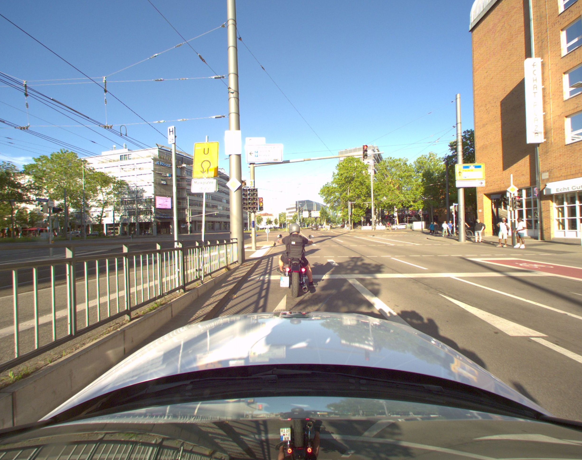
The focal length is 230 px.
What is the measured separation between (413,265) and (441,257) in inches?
118

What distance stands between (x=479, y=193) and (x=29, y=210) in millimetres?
119547

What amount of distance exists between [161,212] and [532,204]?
74.4 m

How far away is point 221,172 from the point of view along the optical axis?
5315 mm

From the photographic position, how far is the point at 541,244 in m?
13.7

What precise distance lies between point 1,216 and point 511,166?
11021 centimetres

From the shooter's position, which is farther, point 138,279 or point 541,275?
point 541,275

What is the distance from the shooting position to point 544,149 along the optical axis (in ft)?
51.4

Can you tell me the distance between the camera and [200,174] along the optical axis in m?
5.37

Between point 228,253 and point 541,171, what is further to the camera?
point 541,171

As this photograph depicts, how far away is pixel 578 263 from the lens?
8.57 meters

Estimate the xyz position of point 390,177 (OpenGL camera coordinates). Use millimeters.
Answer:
(26417, 13603, -60706)

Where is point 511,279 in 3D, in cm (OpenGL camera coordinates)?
(590, -131, -623)

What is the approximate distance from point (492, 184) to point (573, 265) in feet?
49.8

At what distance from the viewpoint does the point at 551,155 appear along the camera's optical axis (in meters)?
15.3

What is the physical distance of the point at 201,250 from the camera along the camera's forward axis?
15.4 metres

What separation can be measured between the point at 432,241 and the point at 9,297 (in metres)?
22.7

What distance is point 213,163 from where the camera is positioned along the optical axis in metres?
5.41

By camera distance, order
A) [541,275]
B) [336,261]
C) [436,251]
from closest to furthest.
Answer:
[541,275]
[336,261]
[436,251]

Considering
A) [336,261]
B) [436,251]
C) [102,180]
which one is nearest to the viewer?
[336,261]

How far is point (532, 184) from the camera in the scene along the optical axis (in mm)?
16713

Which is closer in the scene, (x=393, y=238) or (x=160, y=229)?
(x=393, y=238)

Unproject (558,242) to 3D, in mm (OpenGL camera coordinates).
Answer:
(16495, -748, -14297)
